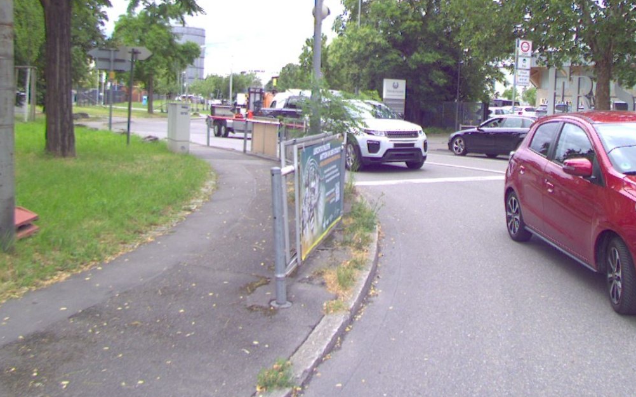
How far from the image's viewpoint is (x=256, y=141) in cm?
1638

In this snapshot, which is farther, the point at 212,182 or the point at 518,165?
the point at 212,182

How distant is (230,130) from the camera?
29.6 meters

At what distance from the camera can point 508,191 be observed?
7.50 metres

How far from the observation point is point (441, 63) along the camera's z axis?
44.0 metres

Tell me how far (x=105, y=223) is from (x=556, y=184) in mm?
4400

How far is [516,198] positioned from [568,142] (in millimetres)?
1224

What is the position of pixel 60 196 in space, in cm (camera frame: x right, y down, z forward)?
(-288, -3, 723)

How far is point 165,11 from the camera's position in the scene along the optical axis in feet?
200

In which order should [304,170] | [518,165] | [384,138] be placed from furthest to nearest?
[384,138]
[518,165]
[304,170]

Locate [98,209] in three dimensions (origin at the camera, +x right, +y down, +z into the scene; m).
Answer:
(-2.32, 0.10, 6.85)

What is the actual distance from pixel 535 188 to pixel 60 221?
15.6 ft

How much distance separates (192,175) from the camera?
388 inches

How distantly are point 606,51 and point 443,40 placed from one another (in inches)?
468

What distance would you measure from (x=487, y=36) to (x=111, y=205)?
21.2 meters

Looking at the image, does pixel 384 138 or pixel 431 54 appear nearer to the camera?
pixel 384 138

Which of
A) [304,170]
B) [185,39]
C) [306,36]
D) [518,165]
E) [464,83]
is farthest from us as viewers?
[185,39]

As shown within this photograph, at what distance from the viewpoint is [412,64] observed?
35.7 meters

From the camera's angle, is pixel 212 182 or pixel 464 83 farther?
pixel 464 83

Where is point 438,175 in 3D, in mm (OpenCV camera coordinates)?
(2494, -467, 12923)

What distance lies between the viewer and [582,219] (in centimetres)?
544

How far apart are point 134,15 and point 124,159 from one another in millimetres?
56391

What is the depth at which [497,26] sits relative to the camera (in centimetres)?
3031
